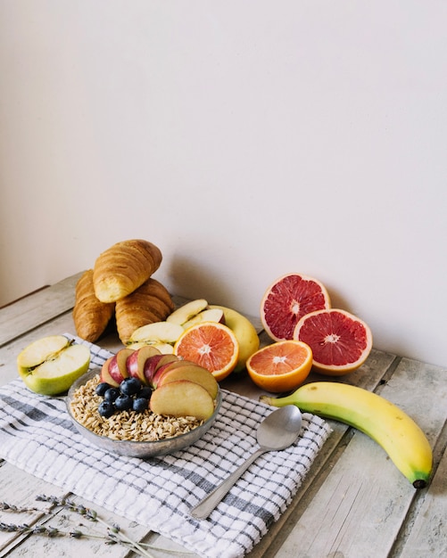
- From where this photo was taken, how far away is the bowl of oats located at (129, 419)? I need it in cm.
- 89.1 centimetres
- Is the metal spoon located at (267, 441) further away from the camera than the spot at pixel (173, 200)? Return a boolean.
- False
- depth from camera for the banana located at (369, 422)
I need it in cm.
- 93.1 centimetres
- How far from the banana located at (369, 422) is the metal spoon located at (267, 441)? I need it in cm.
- 10.6 centimetres
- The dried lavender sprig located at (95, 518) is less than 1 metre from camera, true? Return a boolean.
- True
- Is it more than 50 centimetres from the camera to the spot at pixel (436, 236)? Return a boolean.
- True
